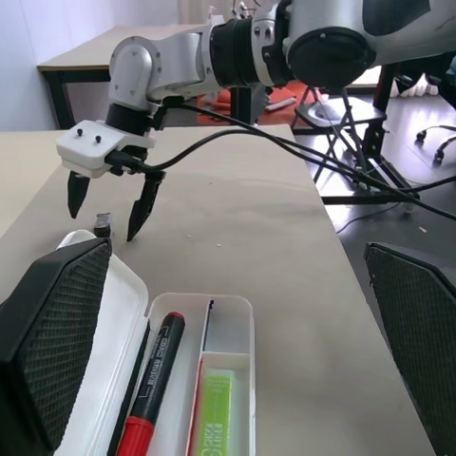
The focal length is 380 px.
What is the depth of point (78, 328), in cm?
7.9
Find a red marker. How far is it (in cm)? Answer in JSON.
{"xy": [139, 432], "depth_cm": 22.5}
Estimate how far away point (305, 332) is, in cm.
29.7
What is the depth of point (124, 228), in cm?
41.9
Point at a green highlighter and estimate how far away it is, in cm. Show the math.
Position in the image: (217, 436)
Edge pixels: (200, 412), (233, 412)
Size in the image = 233 - 200 = 33 px
Real size ≈ 2.1 cm
Distance = focal length × real size / size in the image = 380 × 2.1 / 33 = 24.2 cm
